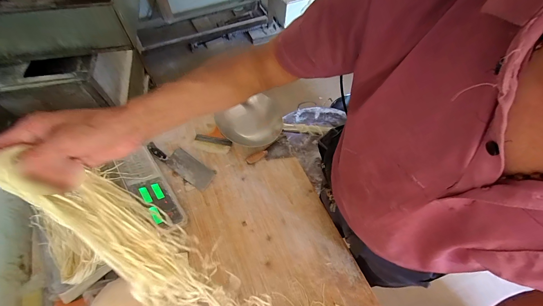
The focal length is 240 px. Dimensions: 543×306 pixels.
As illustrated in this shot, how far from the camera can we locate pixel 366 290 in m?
0.659

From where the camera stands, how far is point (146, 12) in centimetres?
202.8

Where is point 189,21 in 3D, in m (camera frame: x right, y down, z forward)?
(-0.720, -1.158, 2.141)

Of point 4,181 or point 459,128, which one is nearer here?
point 459,128

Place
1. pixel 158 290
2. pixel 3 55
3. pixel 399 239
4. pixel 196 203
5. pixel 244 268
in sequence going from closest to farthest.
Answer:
pixel 158 290 → pixel 399 239 → pixel 244 268 → pixel 196 203 → pixel 3 55

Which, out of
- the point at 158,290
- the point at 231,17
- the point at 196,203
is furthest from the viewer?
the point at 231,17

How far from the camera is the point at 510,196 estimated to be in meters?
0.196

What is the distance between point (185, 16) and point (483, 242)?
98.37 inches

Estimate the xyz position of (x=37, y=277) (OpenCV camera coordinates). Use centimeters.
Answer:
(-61.0, 32.3, 63.5)

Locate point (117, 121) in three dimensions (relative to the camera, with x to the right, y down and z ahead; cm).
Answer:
(-18.9, -3.9, 30.0)

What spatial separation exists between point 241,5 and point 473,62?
244.6 centimetres

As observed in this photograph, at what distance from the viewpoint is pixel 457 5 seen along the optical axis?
18.5 cm

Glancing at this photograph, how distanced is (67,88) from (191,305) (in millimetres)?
988

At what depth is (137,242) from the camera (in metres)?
0.320

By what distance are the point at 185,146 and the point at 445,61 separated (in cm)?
78.8

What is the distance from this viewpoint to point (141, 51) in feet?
6.159

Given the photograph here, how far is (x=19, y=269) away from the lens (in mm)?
623

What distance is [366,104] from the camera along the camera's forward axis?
297 mm

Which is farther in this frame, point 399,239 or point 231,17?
point 231,17

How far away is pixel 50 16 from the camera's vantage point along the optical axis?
76.4 centimetres

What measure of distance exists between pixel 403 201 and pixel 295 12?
7.741ft

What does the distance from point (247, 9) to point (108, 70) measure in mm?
1515

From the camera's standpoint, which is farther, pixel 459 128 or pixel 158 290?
pixel 158 290
